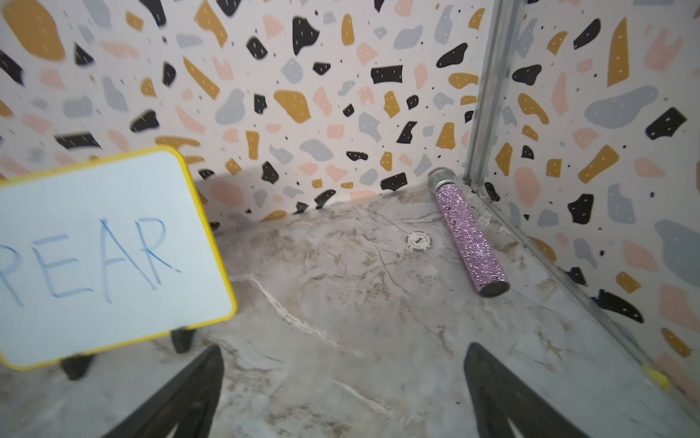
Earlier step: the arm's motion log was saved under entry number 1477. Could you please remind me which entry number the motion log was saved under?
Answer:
Entry number 1477.
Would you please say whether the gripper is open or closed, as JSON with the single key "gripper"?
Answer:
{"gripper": "open"}
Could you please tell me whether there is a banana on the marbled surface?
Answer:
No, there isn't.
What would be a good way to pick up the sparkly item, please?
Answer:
Grip it gently around its middle.
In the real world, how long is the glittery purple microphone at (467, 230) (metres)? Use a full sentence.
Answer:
Judging from the image, the glittery purple microphone at (467, 230) is about 0.224 meters long.
